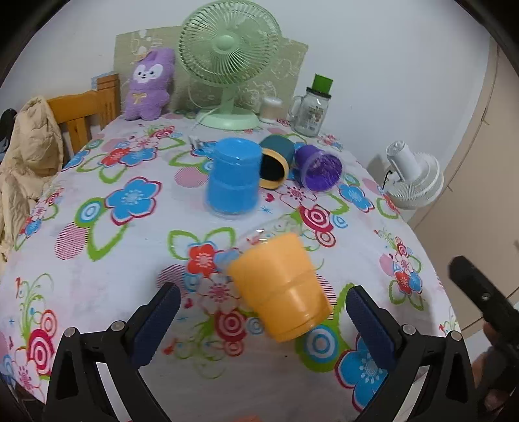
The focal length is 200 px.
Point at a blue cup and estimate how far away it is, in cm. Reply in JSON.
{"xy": [234, 180], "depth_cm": 20.6}
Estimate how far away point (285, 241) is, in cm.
14.0
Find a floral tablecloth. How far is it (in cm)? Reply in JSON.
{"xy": [107, 260], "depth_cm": 16.2}
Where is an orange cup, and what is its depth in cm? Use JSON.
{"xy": [281, 287], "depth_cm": 12.6}
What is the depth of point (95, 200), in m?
0.209
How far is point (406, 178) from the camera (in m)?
0.622
